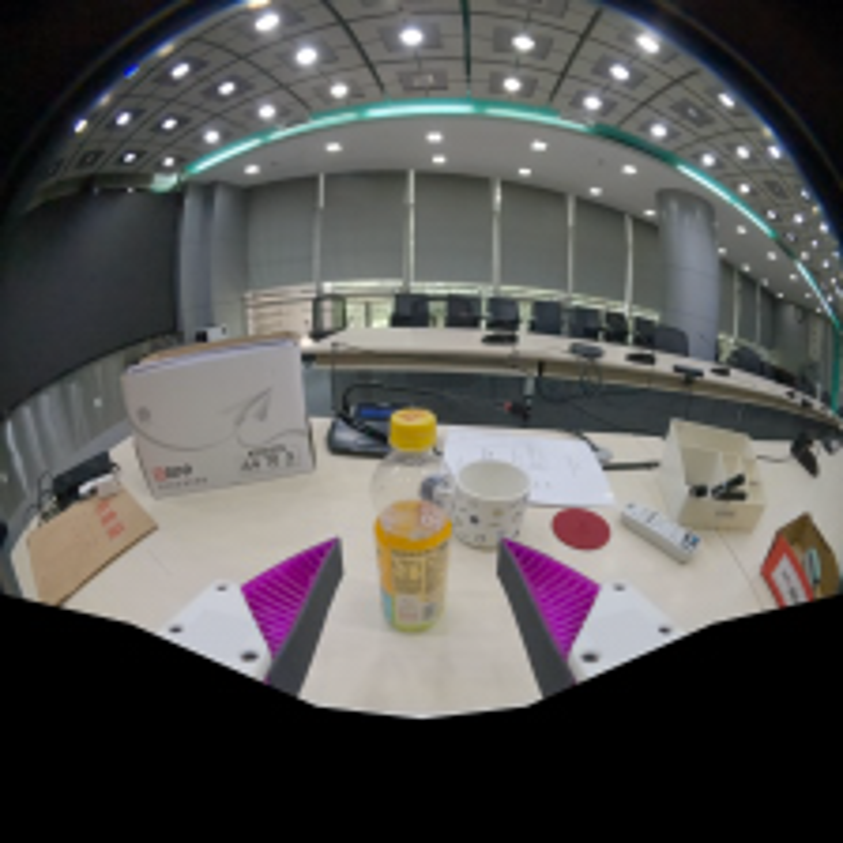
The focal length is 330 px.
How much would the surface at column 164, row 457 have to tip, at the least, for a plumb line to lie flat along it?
Around 2 deg.
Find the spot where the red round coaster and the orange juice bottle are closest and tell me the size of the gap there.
Around 199 millimetres.
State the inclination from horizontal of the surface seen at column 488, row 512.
Around 88 deg.
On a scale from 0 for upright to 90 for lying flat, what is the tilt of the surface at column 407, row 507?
Around 6 deg.
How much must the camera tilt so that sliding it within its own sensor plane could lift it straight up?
Around 23 deg.
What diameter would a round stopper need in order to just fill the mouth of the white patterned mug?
Around 85 millimetres.
